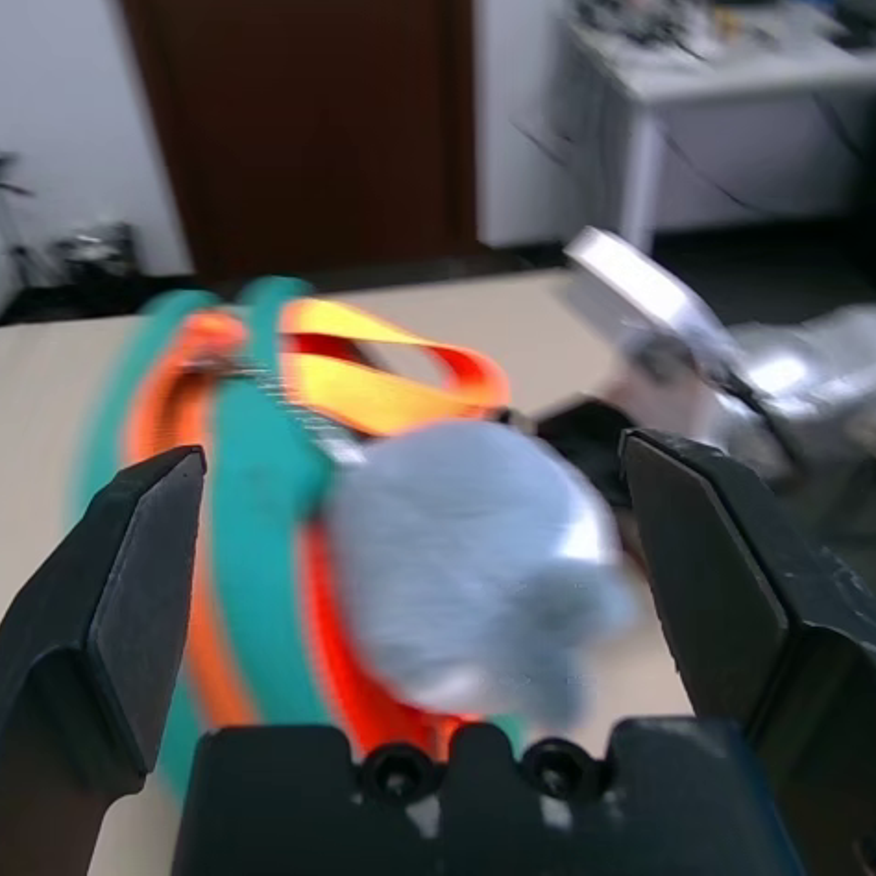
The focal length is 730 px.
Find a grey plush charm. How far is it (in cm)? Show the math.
Position in the image: (474, 542)
Edges: (444, 421), (512, 713)
Apparent size = sqrt((512 - 444)^2 + (713 - 421)^2) = 300 px
True size ≈ 7.6 cm
Distance = focal length * true size / apparent size = 730 * 7.6 / 300 = 18.5 cm
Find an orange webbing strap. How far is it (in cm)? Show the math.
Position in the image: (379, 403)
Edges: (293, 346), (484, 415)
Apparent size = sqrt((484 - 293)^2 + (415 - 346)^2) = 203 px
True size ≈ 6.7 cm
Distance = focal length * true size / apparent size = 730 * 6.7 / 203 = 24.1 cm
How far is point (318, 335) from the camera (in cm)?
24.6
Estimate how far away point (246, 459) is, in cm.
20.0
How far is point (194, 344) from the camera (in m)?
0.22
